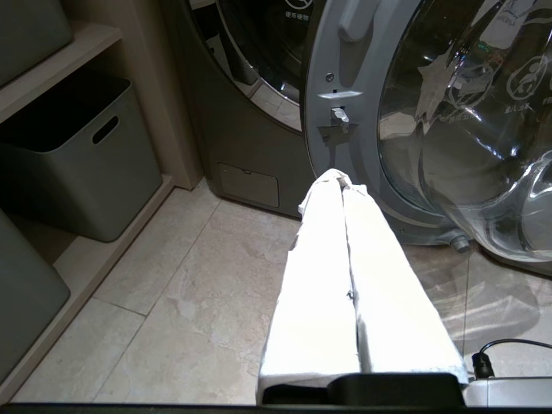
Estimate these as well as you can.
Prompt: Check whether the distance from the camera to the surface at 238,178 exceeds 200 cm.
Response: no

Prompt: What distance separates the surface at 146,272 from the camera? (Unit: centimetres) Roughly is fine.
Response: About 97 cm.

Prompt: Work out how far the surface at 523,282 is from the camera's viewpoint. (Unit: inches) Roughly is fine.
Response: Roughly 35 in from the viewpoint.

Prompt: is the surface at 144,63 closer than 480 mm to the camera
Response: no

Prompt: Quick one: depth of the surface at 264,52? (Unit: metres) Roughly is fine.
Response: 0.72 m, roughly.

